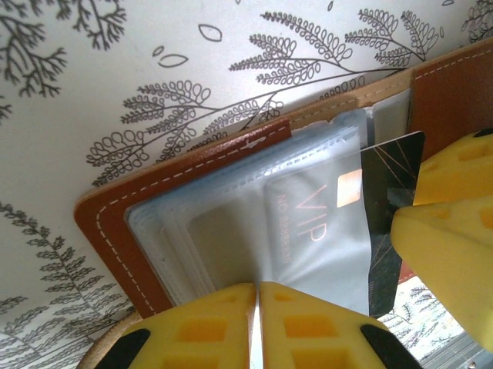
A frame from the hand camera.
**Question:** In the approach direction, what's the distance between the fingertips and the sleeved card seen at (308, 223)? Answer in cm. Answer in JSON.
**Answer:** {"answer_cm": 0.6}

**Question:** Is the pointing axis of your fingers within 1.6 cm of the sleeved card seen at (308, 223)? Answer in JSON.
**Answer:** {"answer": false}

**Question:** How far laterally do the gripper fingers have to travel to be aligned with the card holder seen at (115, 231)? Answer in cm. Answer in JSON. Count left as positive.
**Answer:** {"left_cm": 3.5}

